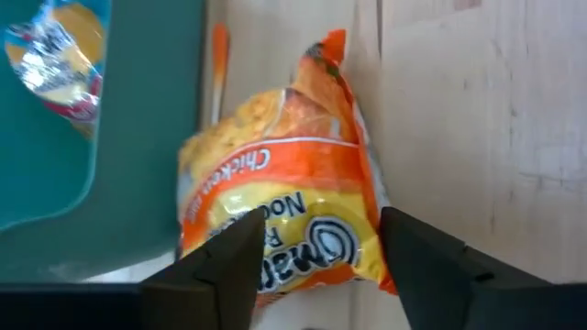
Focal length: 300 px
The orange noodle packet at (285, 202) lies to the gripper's left.
